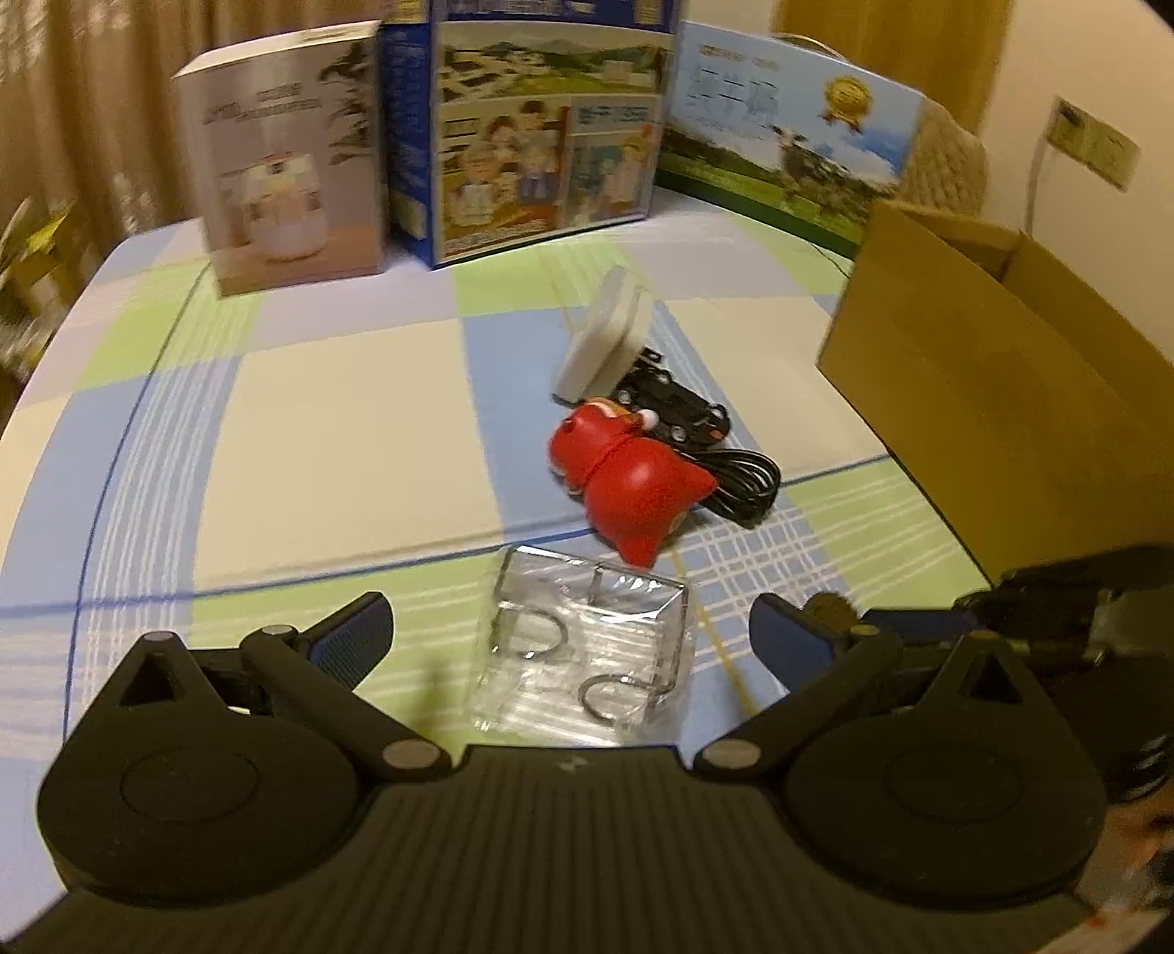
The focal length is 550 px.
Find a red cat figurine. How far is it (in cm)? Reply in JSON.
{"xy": [637, 488], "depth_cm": 22.1}
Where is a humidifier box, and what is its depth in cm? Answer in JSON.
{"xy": [279, 117], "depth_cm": 26.3}
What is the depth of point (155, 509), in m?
0.22
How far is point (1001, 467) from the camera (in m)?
0.22
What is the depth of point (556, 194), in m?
0.41
